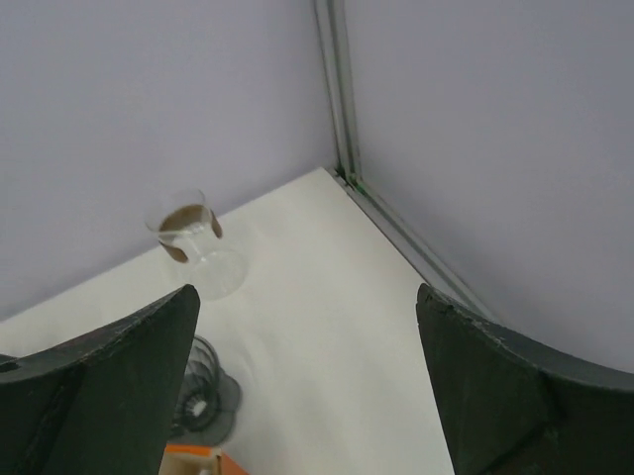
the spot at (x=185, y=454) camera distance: 268 millimeters
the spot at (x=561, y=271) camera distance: 342 millimeters
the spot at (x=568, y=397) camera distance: 61 millimeters
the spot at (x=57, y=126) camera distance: 435 millimeters
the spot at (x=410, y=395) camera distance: 399 millimeters
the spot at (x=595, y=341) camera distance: 344 millimeters
